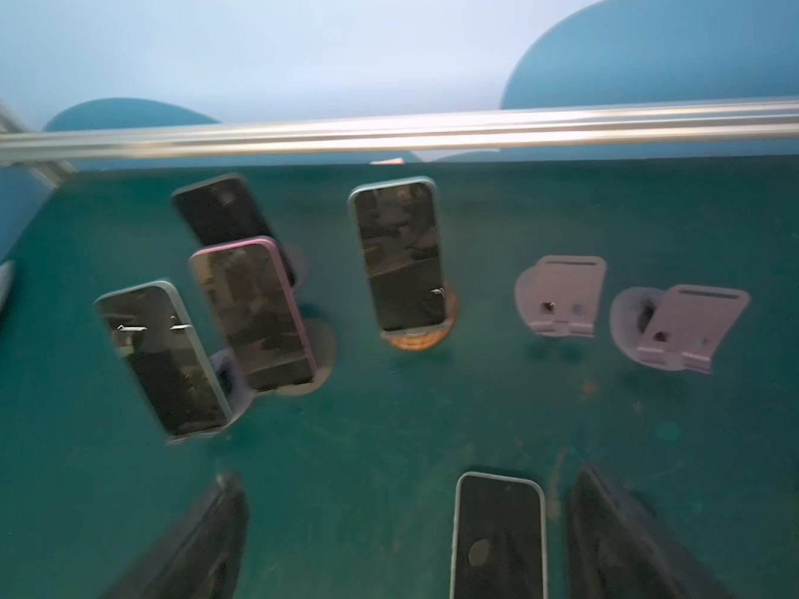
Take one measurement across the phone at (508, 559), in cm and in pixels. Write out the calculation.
Real span ≈ 7.4 cm
Endpoints: (452, 559), (545, 559)
Span in the image = 545 - 452 = 93 px
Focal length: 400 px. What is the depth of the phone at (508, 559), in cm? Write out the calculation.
Distance from the camera = focal length · real span / span in the image = 400 · 7.4 / 93 = 31.8 cm
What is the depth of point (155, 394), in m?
0.376
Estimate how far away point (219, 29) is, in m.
0.480
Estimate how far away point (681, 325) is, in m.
0.344
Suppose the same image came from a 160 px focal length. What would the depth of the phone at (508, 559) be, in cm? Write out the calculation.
Distance from the camera = focal length · real span / span in the image = 160 · 7.4 / 93 = 12.7 cm
